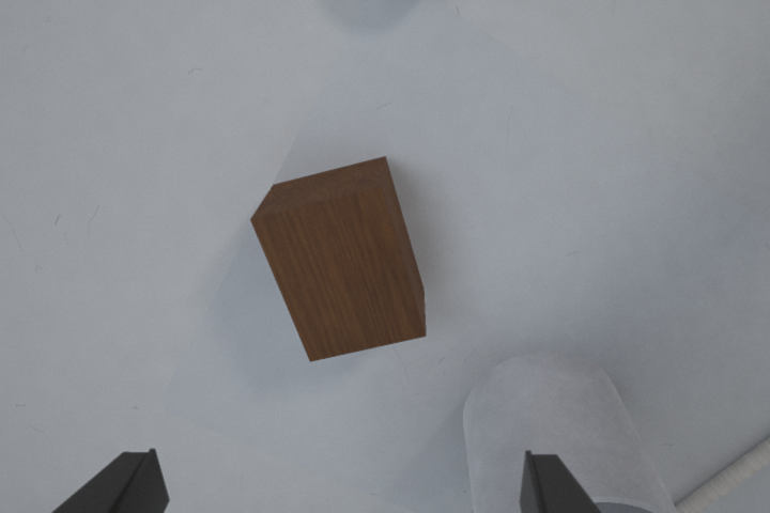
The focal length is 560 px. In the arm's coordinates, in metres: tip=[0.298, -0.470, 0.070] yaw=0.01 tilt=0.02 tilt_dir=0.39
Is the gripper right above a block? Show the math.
Block: at (343, 259)
Where the gripper would land: (368, 286)
Error right in the picture ~ -0.009 m
Error up in the picture ~ 0.011 m
Picture right, in the arm's axes = (cos(yaw), sin(yaw)) = (cos(0.01), sin(0.01)) = (1.000, 0.010)
Picture up, in the arm's axes = (-sin(yaw), cos(yaw)) = (-0.010, 1.000)
Move = error right * picture right + error up * picture up = -0.009 * (1.000, 0.010) + 0.011 * (-0.010, 1.000) = (-0.009, 0.011) m
New position = tip + move = (0.298, -0.470) + (-0.009, 0.011) = (0.289, -0.459) m
Distance to move = sqrt((-0.009)**2 + 0.011**2) = 0.014 m
Lined up (within 0.02 m)? 0.014 < 0.02, so yes
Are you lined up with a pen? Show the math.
Pen: at (743, 468)
Where the gripper would land: (368, 286)
Error right in the picture ~ 0.196 m
Error up in the picture ~ -0.131 m
Picture right, in the arm's axes = (cos(yaw), sin(yaw)) = (cos(0.01), sin(0.01)) = (1.000, 0.010)
Picture up, in the arm's axes = (-sin(yaw), cos(yaw)) = (-0.010, 1.000)
Move = error right * picture right + error up * picture up = 0.196 * (1.000, 0.010) + (-0.131) * (-0.010, 1.000) = (0.197, -0.129) m
New position = tip + move = (0.298, -0.470) + (0.197, -0.129) = (0.495, -0.599) m
Distance to move = sqrt(0.197**2 + (-0.129)**2) = 0.235 m
Lined up (within 0.02 m)? 0.235 >= 0.02, so no
